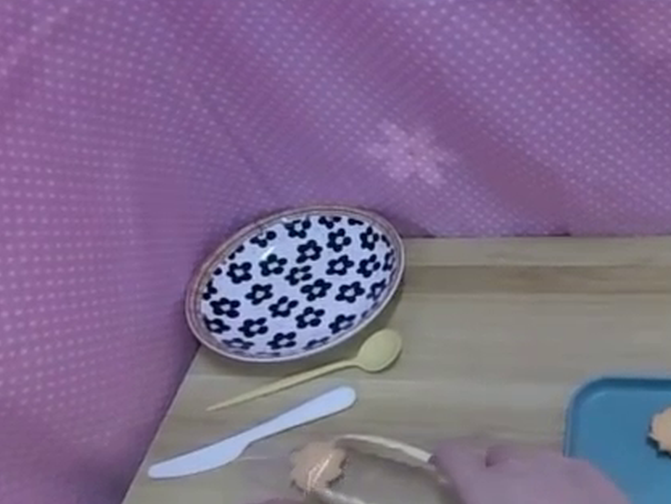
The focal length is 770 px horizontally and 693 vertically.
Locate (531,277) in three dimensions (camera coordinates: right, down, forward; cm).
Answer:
(18.1, 2.6, 69.4)

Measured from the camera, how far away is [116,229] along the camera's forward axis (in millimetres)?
673

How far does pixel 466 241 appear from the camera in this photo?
0.76 m

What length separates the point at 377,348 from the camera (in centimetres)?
68.7

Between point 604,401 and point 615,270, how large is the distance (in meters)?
0.16

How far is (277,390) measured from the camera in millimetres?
698

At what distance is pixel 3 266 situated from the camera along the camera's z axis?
566 mm

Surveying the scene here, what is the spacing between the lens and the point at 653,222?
2.210 ft

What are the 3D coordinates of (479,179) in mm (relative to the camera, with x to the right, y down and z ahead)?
(132, -74, 693)

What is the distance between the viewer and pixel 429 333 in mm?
679

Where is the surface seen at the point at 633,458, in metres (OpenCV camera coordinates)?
(0.215, 0.166, 0.534)

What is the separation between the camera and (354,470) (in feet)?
2.04

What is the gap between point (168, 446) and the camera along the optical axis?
690 millimetres

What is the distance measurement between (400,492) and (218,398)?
19.7cm
